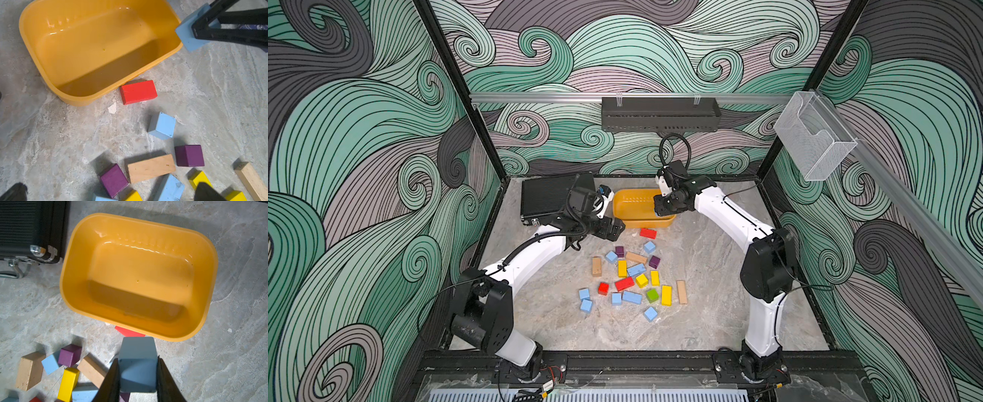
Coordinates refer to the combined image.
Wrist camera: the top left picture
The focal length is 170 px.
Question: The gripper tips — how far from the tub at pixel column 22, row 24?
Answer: Approx. 23.1 cm.

